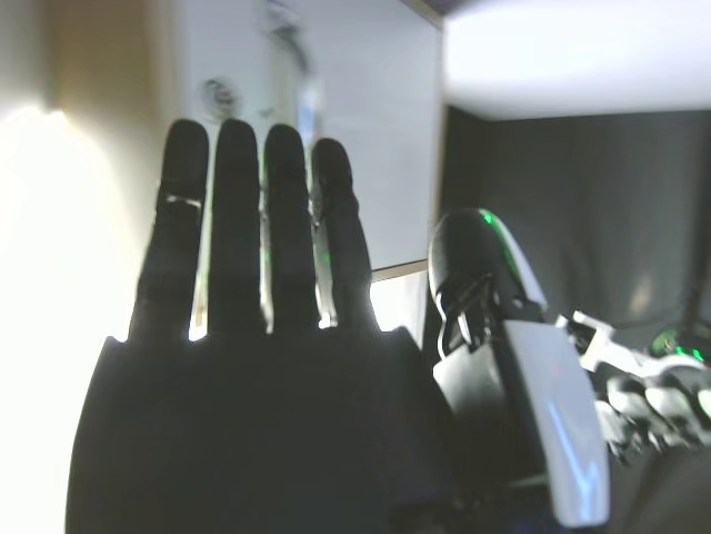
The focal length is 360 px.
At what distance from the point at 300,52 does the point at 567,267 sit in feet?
2.173

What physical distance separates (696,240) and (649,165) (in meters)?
0.152

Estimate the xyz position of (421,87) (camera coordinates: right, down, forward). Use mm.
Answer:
(66, -207, 362)

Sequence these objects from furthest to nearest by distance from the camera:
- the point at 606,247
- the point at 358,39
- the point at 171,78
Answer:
the point at 606,247 → the point at 358,39 → the point at 171,78

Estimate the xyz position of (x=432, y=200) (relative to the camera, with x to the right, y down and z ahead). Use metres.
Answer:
(0.088, -0.101, 0.414)

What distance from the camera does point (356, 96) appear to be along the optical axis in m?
0.296

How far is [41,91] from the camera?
29.5 centimetres

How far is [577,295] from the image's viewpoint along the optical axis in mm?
692

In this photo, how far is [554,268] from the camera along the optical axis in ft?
2.324

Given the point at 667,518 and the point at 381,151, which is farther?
the point at 667,518

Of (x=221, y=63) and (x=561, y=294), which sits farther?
(x=561, y=294)

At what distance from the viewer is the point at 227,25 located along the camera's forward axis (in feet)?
0.675

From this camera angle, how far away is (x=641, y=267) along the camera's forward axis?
0.626m

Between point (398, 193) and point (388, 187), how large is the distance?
1.7 cm

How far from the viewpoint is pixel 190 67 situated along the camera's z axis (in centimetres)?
19.6

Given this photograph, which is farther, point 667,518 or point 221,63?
point 667,518

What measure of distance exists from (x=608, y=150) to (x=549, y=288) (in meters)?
0.279

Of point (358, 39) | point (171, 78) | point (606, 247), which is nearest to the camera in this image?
point (171, 78)

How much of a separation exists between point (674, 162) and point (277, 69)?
691 millimetres

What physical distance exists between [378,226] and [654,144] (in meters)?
0.582

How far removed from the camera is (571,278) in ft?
2.273

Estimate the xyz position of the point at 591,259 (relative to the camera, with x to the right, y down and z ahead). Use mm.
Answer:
(451, -52, 669)

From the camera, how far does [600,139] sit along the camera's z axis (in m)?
0.633
